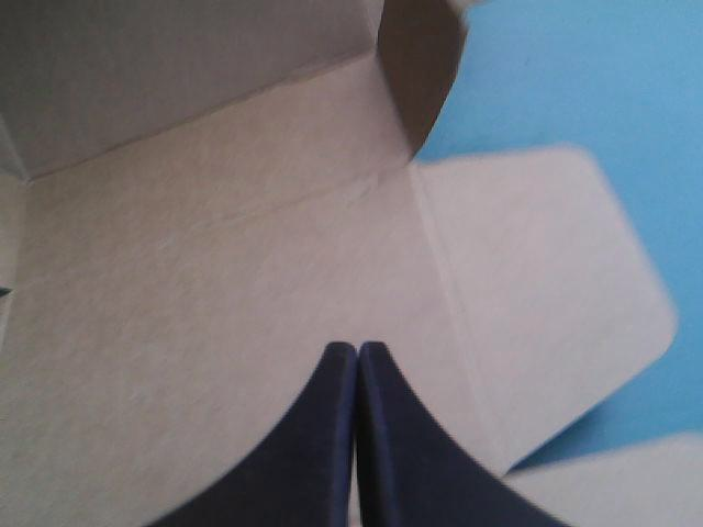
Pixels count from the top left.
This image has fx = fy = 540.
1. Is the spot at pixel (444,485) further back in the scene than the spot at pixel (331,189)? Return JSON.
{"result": false}
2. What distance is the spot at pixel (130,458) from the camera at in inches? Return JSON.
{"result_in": 11.4}
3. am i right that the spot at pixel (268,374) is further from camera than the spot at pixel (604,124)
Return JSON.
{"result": false}
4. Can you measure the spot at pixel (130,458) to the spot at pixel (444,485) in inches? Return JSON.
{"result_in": 10.6}
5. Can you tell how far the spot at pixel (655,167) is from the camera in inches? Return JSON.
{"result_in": 15.6}
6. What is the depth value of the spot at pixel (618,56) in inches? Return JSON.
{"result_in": 18.7}
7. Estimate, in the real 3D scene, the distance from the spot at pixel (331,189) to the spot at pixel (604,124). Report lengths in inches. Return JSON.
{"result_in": 8.7}
